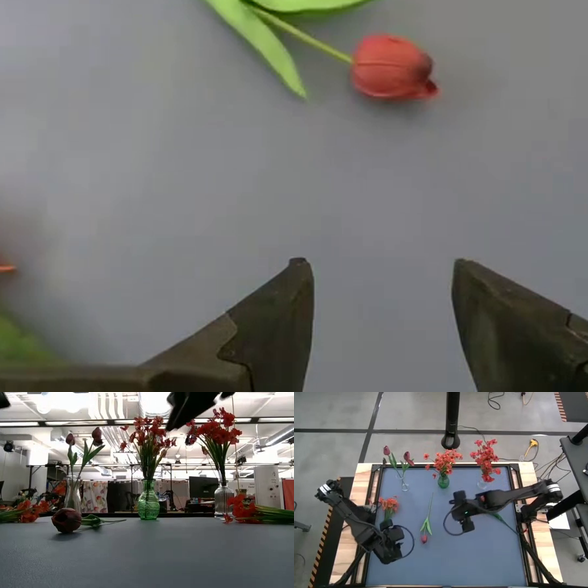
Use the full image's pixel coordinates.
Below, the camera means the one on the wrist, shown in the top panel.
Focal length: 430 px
Query: Is the tulip bud at pixel (391, 67) at a distance of less than 23 cm from the tips of the gripper fingers? (yes/no)
Result: Yes.
